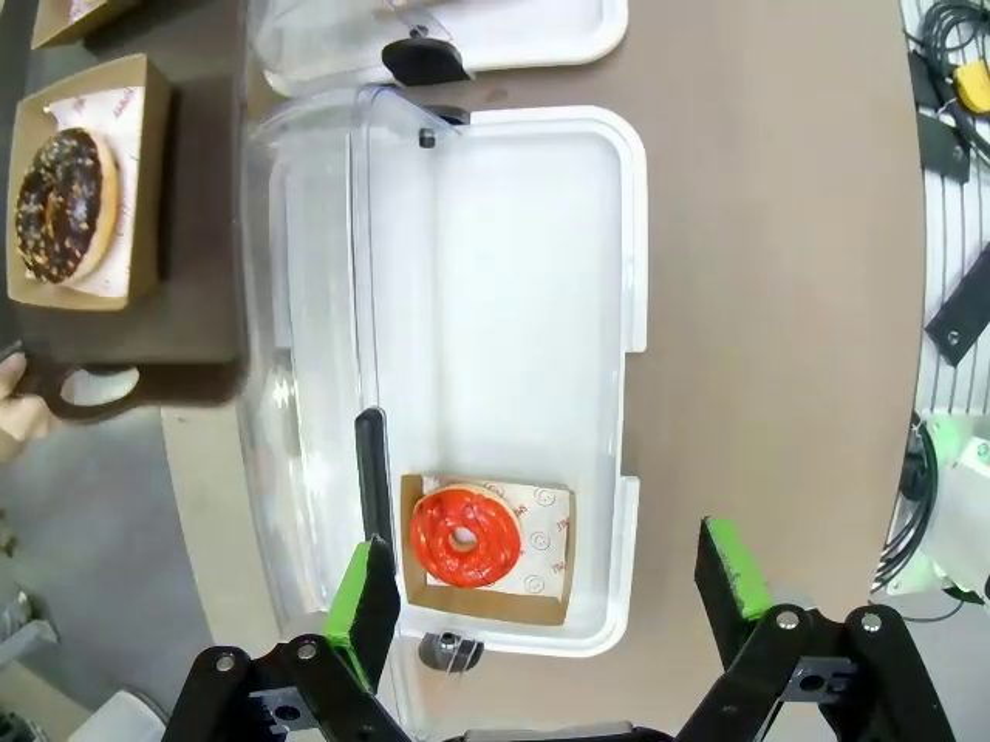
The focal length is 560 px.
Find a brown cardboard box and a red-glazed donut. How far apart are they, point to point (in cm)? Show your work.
Brown cardboard box: pixel (483, 603), depth: about 46.7 cm
Red-glazed donut: pixel (458, 506), depth: about 44.1 cm
Difference across the image: about 9.8 cm
Depth difference = 46.7 - 44.1 = 2.6 cm
Distance = sqrt(difference across the image^2 + depth difference^2) = sqrt(9.8^2 + 2.6^2) = 10.1 cm
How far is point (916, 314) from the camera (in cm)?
36.7
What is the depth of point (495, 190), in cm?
40.9
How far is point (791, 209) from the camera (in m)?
0.375
